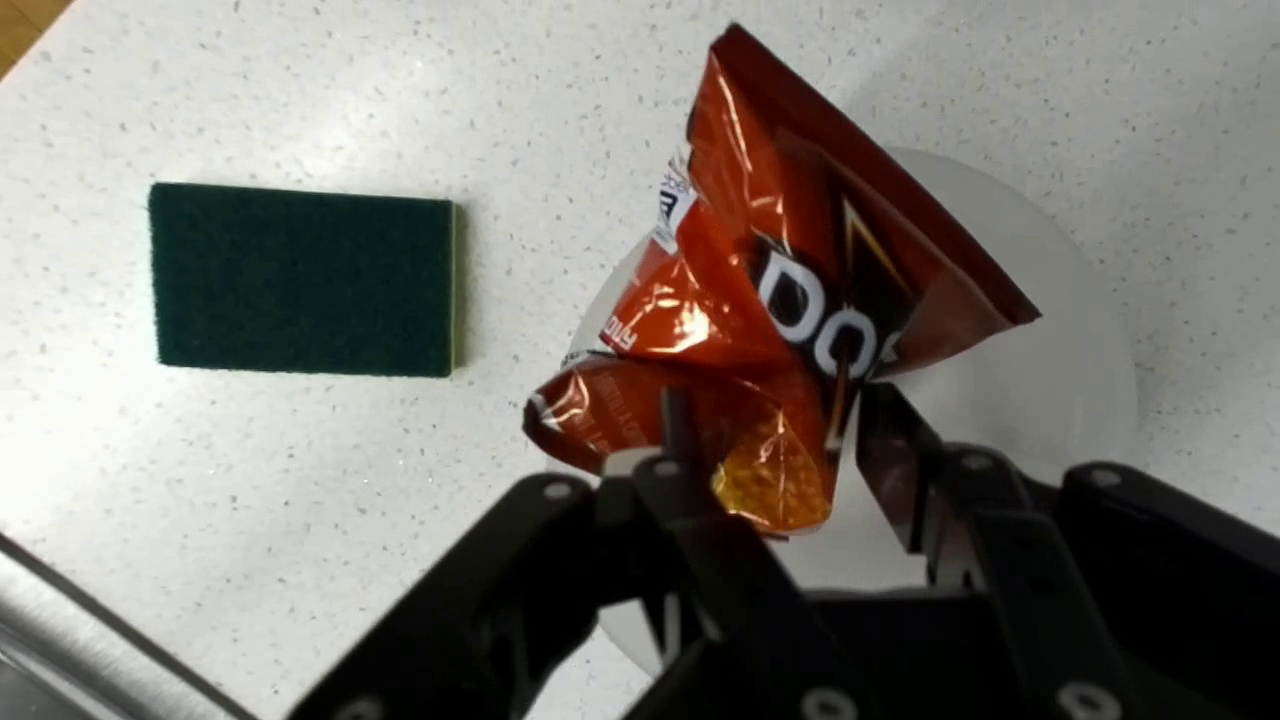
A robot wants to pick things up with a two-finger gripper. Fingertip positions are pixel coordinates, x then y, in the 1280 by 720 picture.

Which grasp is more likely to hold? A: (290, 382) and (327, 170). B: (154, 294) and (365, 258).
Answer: A

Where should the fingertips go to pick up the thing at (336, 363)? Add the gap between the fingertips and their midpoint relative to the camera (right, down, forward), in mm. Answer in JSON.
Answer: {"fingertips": [[313, 165], [318, 391]], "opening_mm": 90, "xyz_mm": [-131, -32, 293]}

